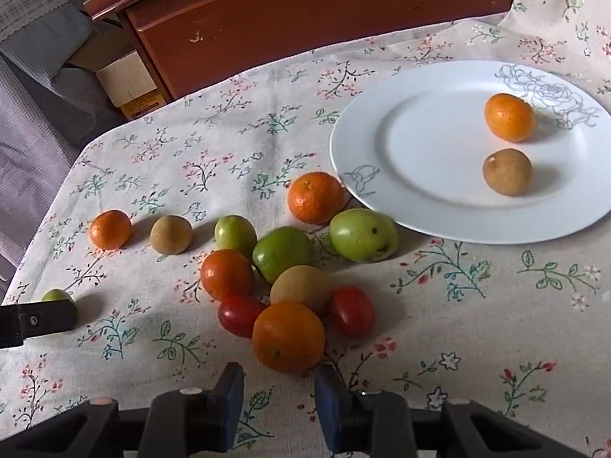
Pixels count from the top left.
To decrease the gap between the orange fruit near [287, 333] and the small orange near [110, 228] by moving only the orange fruit near [287, 333], do I sweep it right or left in the image? Return JSON. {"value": "left"}
If the photo is flipped horizontally, on which side of the orange fruit near [287, 333] would the small orange near [110, 228] appear: left or right? Return JSON. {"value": "right"}
A shout from the camera bounces off each object. Which of the orange fruit near [287, 333] or the small orange near [110, 228] sends its echo back quicker? Return JSON. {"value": "the orange fruit"}
